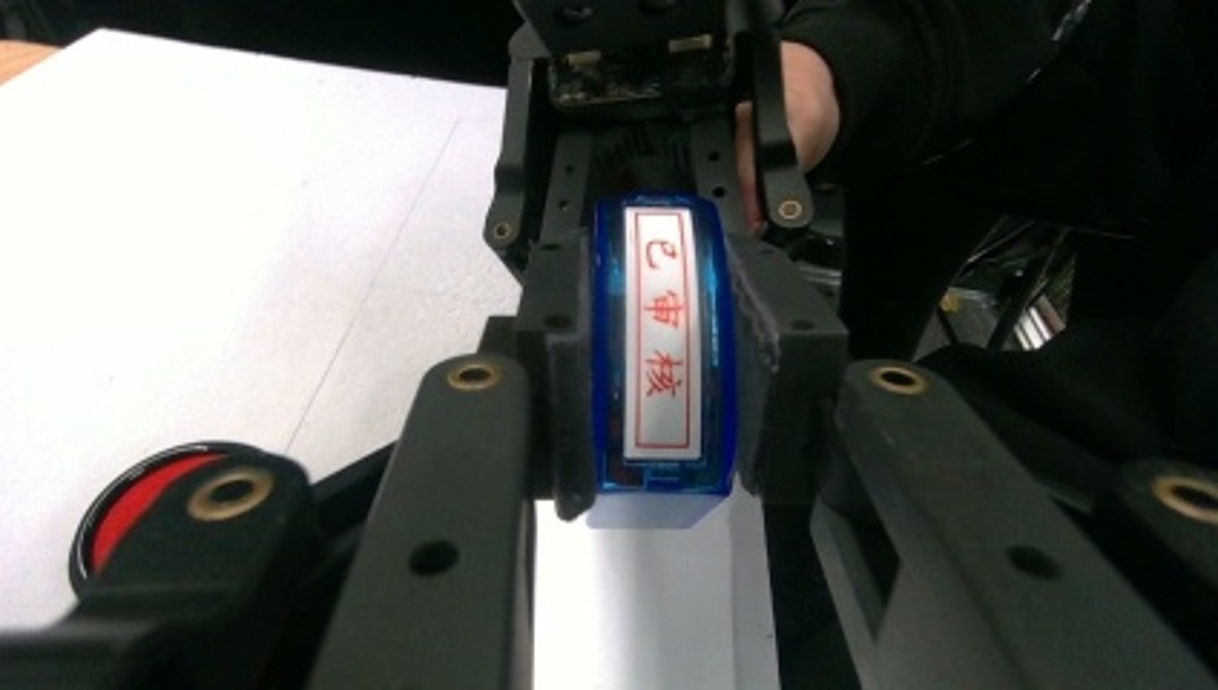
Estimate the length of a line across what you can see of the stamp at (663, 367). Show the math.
True size ≈ 7.4 cm
Edge pixels: (662, 527), (666, 194)
Apparent size = √((666 - 662)² + (527 - 194)²) = 333 px
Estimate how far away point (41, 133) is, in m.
0.39
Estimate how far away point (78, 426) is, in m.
0.25
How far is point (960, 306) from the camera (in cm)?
103.9
